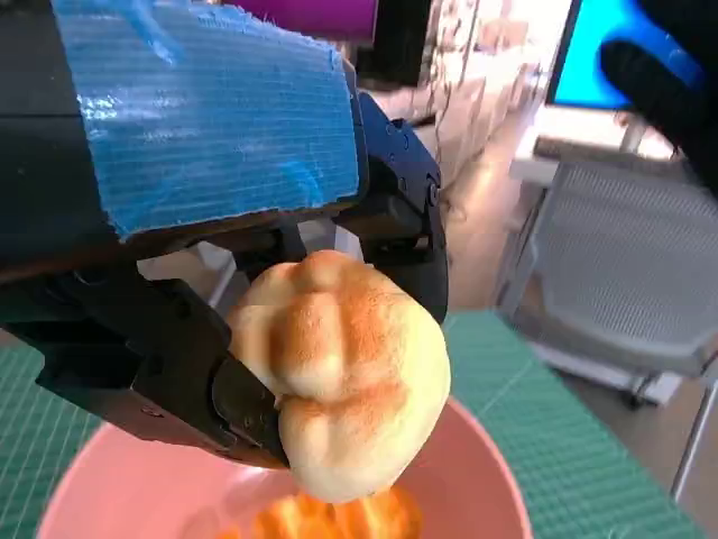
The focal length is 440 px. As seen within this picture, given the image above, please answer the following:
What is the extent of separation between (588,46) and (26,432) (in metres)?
1.16

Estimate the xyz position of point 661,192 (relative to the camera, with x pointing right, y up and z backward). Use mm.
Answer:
(567, 149, -814)

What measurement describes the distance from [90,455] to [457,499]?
6.77 inches

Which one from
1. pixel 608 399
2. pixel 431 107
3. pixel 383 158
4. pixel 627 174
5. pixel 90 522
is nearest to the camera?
pixel 383 158

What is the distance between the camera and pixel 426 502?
9.27 inches

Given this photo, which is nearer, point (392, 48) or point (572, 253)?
point (572, 253)

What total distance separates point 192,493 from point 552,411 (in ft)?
0.97

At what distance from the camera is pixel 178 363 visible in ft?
0.26

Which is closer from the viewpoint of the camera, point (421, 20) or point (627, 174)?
point (627, 174)

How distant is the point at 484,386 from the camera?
0.40 meters

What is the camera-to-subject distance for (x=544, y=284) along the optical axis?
3.268ft

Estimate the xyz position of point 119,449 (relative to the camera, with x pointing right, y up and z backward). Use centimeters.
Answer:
(-10.8, -8.1, -19.9)

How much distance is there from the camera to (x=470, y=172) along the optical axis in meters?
2.98

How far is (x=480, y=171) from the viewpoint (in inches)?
117.97

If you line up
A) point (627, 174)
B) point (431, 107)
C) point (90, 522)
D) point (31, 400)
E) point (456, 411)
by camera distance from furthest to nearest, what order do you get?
point (431, 107) > point (627, 174) > point (31, 400) > point (456, 411) > point (90, 522)

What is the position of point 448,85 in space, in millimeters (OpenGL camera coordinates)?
(416, 854, -2008)

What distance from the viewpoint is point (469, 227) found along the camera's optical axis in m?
2.18

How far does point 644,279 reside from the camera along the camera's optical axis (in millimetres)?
886

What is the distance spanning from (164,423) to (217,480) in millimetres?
191

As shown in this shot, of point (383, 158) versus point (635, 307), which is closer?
point (383, 158)

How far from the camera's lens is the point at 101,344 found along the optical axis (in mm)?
72

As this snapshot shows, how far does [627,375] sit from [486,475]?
1283 millimetres

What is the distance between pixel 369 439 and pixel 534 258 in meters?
0.97
